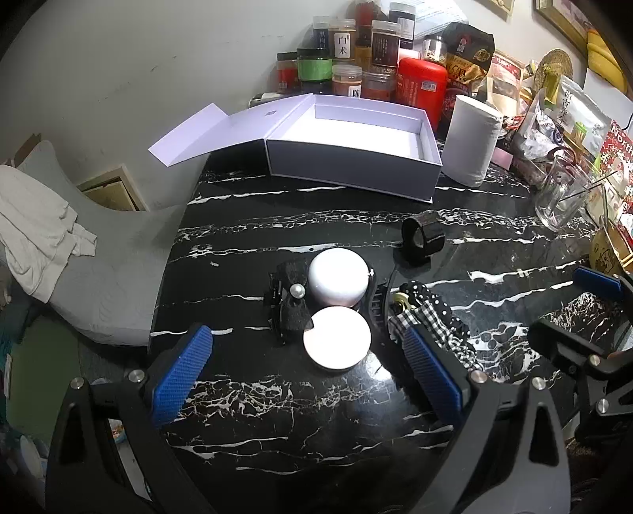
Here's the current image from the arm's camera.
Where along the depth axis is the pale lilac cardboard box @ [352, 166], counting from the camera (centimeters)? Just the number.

29.1

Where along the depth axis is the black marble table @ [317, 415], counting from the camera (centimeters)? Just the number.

16.1

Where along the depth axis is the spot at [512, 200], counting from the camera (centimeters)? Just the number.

29.5

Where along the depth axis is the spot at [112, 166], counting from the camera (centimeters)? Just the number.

63.0

